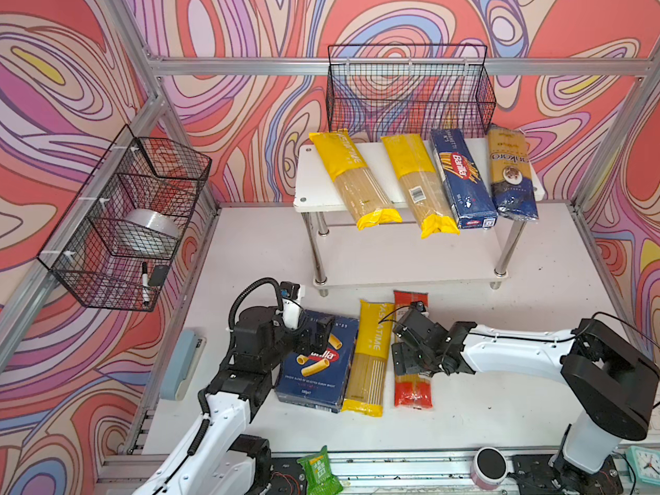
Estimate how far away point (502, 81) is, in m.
0.991
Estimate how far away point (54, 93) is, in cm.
66.6
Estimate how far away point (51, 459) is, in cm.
64.4
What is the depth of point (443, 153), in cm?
79.9
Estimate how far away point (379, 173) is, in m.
0.809
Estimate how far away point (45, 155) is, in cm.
64.3
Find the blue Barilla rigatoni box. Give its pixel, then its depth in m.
(320, 380), 0.808 m
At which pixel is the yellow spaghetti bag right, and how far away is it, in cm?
(424, 192), 72.4 cm
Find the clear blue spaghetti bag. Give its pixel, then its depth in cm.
(511, 180), 75.5 cm
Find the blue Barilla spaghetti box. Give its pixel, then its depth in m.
(474, 210), 0.693 m
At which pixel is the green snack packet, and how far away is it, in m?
(321, 484), 0.729 m
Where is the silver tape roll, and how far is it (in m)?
(146, 232), 0.706 m
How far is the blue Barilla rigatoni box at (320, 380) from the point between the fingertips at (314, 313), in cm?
14.1
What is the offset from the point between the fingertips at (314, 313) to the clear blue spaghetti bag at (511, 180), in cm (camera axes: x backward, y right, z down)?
8.9, 40.3, -27.8
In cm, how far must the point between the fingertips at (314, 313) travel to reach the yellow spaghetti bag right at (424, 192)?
35.8
